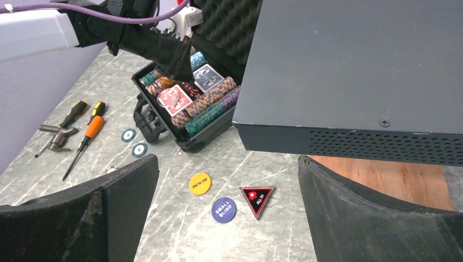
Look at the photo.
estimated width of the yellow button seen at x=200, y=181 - 2in.
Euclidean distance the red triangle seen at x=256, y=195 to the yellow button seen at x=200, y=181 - 5in.
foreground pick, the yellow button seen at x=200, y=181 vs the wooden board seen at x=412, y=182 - The wooden board.
